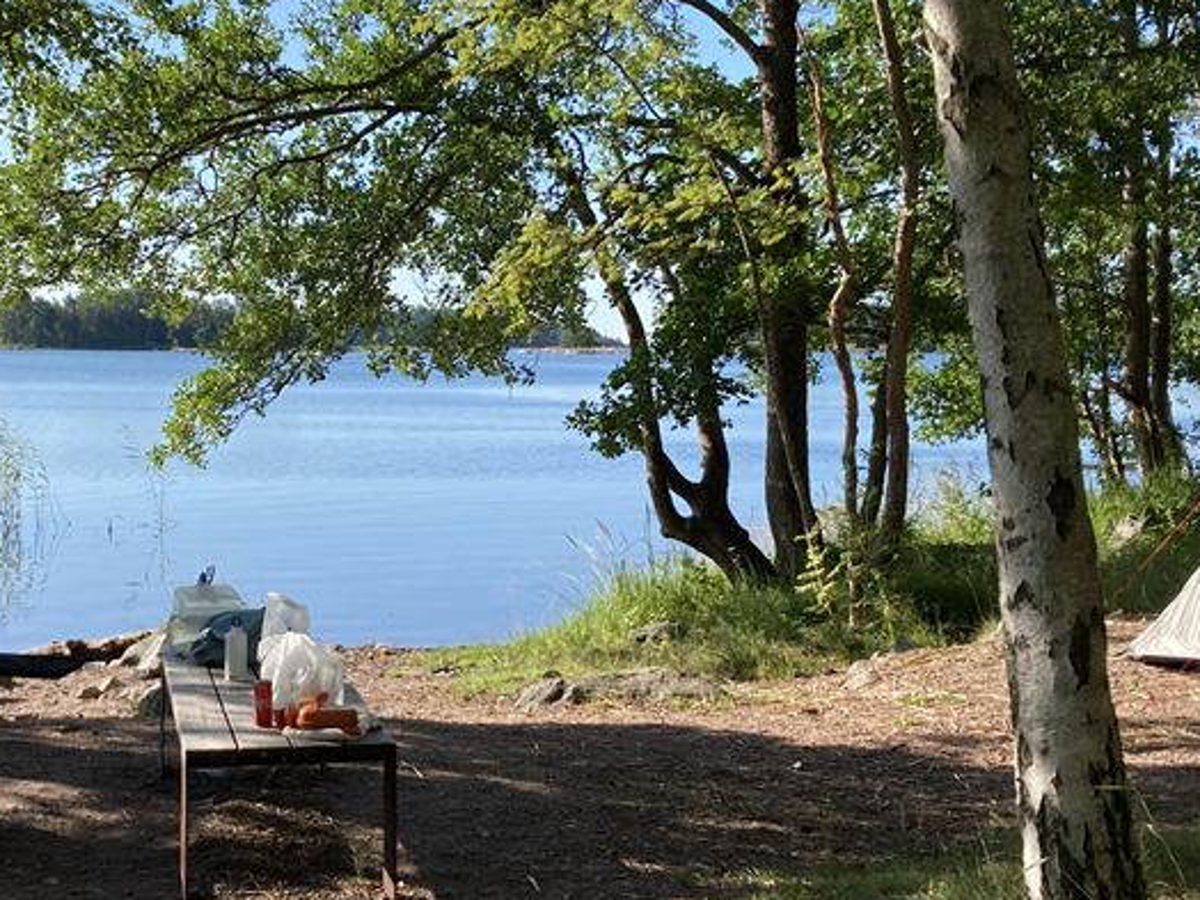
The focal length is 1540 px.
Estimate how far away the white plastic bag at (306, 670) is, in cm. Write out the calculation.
Edge pixels: (258, 671), (344, 671)
Real size ≈ 25.9 cm
Apparent size = 344 − 258 = 86 px
Depth = focal length × real size ÷ apparent size = 1540 × 25.9 ÷ 86 = 463.8 cm
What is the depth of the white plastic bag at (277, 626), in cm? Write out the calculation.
Edge pixels: (271, 591), (259, 662)
Real size ≈ 24.1 cm
Apparent size = √((271 − 259)² + (662 − 591)²) = 72 px
Depth = focal length × real size ÷ apparent size = 1540 × 24.1 ÷ 72 = 515.5 cm
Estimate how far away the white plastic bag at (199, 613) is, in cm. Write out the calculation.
Edge pixels: (167, 645), (238, 592)
Real size ≈ 36.9 cm
Apparent size = √((238 − 167)² + (645 − 592)²) = 89 px
Depth = focal length × real size ÷ apparent size = 1540 × 36.9 ÷ 89 = 638.5 cm
